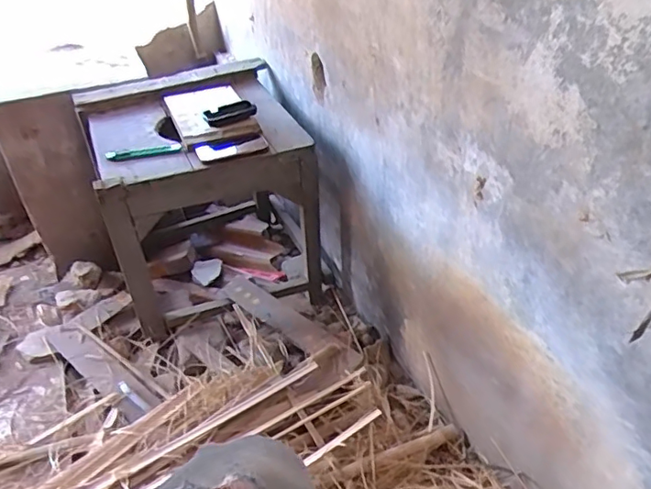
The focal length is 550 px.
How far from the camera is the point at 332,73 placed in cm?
104.6

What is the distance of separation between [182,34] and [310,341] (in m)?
1.15

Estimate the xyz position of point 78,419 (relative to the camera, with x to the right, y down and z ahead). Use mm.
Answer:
(-484, 343, 1096)

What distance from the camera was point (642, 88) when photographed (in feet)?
1.57

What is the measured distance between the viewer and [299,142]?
1159 mm

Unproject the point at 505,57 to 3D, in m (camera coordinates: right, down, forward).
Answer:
(0.202, -0.210, 0.618)

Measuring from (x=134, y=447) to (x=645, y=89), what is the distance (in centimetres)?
94.7

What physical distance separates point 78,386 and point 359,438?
0.61m

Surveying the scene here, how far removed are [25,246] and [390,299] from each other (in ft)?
3.51

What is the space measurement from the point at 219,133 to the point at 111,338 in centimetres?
54.1

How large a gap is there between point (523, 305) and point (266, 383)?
0.53 m

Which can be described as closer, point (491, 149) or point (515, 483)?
point (491, 149)

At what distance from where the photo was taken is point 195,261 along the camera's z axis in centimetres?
151.2

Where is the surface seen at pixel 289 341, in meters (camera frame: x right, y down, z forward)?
(-0.078, 0.208, 1.192)

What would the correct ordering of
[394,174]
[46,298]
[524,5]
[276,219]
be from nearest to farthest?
1. [524,5]
2. [394,174]
3. [46,298]
4. [276,219]

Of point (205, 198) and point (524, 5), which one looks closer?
point (524, 5)

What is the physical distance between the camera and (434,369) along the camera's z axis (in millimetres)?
1049

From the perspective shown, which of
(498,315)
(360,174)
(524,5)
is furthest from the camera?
(360,174)

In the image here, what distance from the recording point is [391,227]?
102.6cm

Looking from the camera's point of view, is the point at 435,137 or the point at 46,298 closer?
the point at 435,137

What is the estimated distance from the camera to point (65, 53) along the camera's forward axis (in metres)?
1.75

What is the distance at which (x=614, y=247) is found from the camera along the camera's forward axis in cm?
56.2

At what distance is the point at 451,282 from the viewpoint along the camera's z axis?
87.0cm
